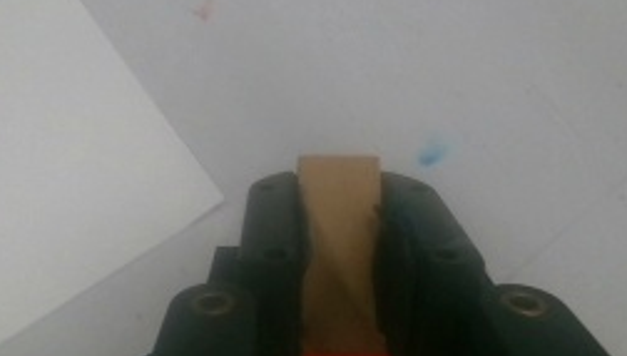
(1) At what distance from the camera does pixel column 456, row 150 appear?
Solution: 18.7 cm.
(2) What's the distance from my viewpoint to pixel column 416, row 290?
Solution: 8.0 cm.
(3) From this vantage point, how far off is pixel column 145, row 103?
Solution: 17.7 cm.
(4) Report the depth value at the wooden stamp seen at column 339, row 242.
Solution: 10.1 cm.
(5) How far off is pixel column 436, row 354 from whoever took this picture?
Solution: 7.9 cm.
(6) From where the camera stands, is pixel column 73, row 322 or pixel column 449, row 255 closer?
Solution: Pixel column 449, row 255.
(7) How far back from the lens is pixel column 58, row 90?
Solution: 17.4 cm.
